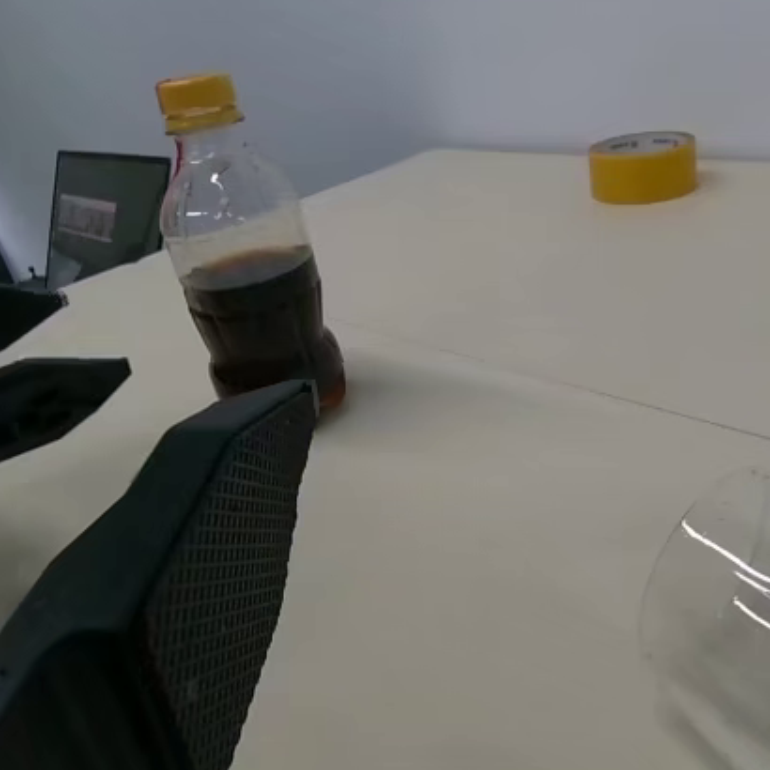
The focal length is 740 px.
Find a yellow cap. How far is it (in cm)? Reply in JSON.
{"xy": [196, 102], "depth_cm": 30.7}
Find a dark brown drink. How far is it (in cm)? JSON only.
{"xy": [250, 299], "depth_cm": 31.5}
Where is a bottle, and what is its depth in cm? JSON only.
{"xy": [233, 233], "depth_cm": 31.0}
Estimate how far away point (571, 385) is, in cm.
35.3
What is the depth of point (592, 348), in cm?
38.5
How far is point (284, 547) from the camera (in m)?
0.086
